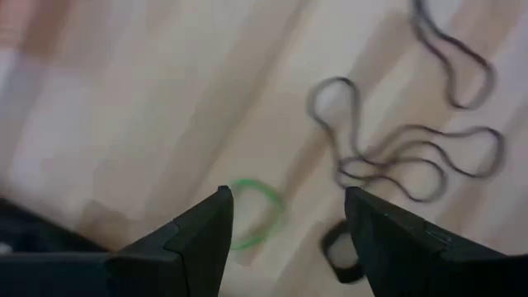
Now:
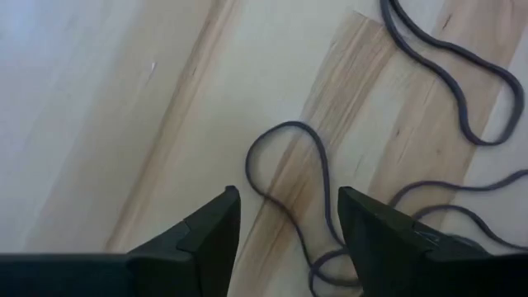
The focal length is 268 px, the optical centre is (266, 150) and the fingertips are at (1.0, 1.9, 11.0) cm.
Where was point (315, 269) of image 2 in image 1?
[340, 167]
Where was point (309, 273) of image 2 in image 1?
[335, 170]
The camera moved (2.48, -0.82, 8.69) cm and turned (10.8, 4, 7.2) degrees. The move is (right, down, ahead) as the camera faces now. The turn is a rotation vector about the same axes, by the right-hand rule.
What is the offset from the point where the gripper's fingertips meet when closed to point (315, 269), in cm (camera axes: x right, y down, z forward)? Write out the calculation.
Match in image 1: (340, 167)
Lens distortion: small
Without the rotation = (340, 167) rotated by (-10.8, -4, -7.2) degrees = (327, 210)
Parallax in y = 210 - 269 = -59 px
Pixels from centre = 210 - 150 = 60 px
Depth = (focal length * move down - pixels from centre * move ahead) / parallax = (268 * (-0.82) - 60 * 8.69) / (-59) = (-219.76 - 521.4) / (-59) = -741.16 / (-59) = 12.6 cm
Right of the camera = (x - centre x) * depth / focal length = (315 - 266) * 12.6 / 268 = 2.3 cm
Down from the camera = (y - centre y) * depth / focal length = (269 - 150) * 12.6 / 268 = 5.6 cm
Offset = (right, down, depth) - fingertips = (2.3, 5.6, 12.6) - (1.0, 1.9, 11.0) = (1.3, 3.7, 1.6) cm
Is that point where the fingertips would close? no
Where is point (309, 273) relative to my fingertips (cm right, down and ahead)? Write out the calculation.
Match in image 1: (335, 170)
Lens distortion: small
Without the rotation = (335, 170) rotated by (-10.8, -4, -7.2) degrees = (322, 213)
Parallax in y = 213 - 273 = -60 px
Pixels from centre = 213 - 150 = 63 px
Depth = (focal length * move down - pixels from centre * move ahead) / parallax = (268 * (-0.82) - 63 * 8.69) / (-60) = (-219.76 - 547.47) / (-60) = -767.23 / (-60) = 12.8 cm
Right of the camera = (x - centre x) * depth / focal length = (309 - 266) * 12.8 / 268 = 2.1 cm
Down from the camera = (y - centre y) * depth / focal length = (273 - 150) * 12.8 / 268 = 5.9 cm
Offset = (right, down, depth) - fingertips = (2.1, 5.9, 12.8) - (1.0, 1.9, 11.0) = (1.1, 4.0, 1.8) cm
Is that point where the fingertips would close? no
